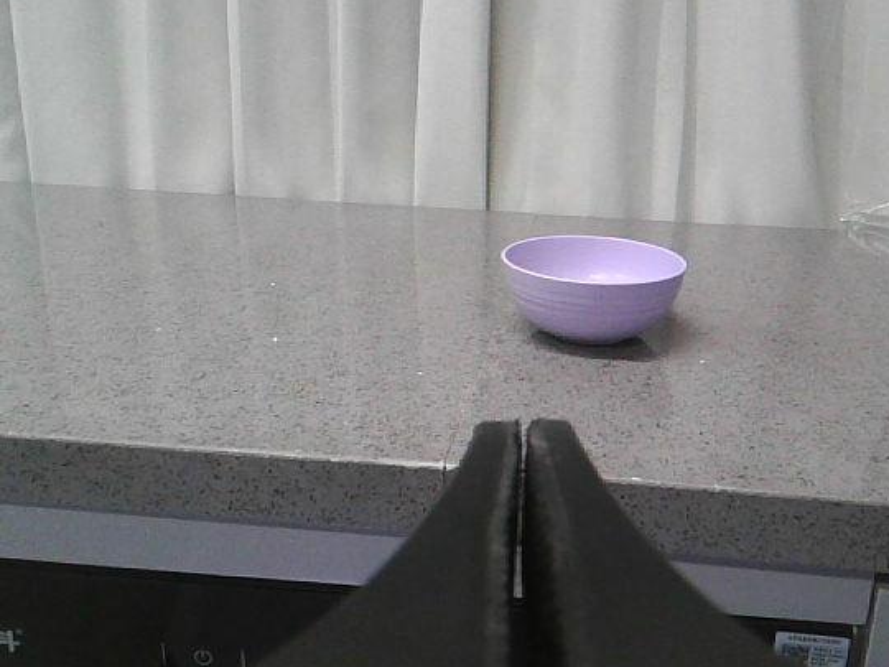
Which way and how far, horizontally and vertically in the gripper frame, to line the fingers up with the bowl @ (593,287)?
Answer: 47 mm right and 126 mm down
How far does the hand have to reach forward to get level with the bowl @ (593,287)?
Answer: 391 mm
